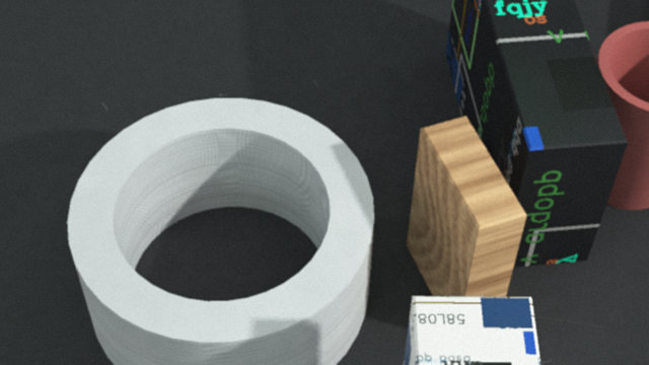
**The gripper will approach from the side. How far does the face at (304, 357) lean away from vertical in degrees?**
0

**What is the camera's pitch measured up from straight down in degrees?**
39

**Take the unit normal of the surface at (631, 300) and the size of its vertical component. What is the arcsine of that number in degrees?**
90

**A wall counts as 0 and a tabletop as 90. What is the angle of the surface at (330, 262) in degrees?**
90

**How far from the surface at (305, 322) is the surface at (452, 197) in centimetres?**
6.4

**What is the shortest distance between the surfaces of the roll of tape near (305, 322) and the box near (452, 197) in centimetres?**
1.8

